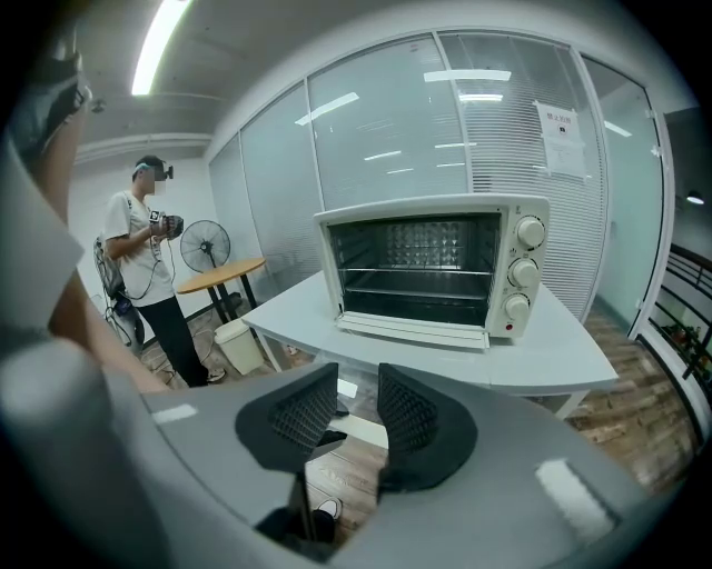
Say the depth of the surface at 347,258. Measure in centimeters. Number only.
41.2

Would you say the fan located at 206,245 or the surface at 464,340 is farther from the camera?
fan located at 206,245

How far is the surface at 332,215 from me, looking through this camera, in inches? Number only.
12.4

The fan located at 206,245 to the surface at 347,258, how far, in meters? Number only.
2.914

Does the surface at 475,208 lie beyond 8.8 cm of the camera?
yep

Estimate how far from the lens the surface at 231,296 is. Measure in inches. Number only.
111.8

